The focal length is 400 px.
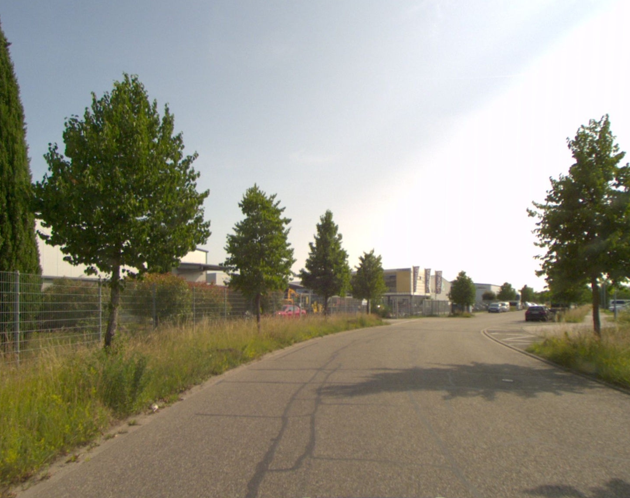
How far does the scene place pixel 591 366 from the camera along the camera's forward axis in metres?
8.19

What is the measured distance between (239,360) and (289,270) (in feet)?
17.8

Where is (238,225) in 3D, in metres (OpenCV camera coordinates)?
(-2.78, -0.78, 14.45)

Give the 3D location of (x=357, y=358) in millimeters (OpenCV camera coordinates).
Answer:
(1230, 3195, 11260)

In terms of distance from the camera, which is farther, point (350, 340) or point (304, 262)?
point (304, 262)

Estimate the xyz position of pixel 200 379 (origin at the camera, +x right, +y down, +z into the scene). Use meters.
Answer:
(-2.24, 2.56, 7.45)

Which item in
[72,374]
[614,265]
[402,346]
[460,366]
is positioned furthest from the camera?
[402,346]

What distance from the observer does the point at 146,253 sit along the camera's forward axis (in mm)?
6808

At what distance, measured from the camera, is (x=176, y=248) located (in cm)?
702

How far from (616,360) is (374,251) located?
20.9m

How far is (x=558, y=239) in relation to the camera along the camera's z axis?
10.5 meters

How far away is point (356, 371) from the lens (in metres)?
8.97

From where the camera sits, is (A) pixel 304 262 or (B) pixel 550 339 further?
(A) pixel 304 262

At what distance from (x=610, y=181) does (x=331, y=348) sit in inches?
354

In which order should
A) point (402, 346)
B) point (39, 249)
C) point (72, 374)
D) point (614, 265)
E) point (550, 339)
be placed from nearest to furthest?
1. point (72, 374)
2. point (39, 249)
3. point (614, 265)
4. point (550, 339)
5. point (402, 346)

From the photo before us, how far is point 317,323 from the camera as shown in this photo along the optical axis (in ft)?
63.5

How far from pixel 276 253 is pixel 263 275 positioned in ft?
3.53

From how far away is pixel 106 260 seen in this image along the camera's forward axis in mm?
6651

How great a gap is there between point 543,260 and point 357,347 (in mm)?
6549

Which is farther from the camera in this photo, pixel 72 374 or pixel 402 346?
pixel 402 346

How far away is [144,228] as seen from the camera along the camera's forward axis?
22.2 ft

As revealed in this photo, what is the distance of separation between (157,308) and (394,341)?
355 inches

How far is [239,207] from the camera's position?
14348 mm
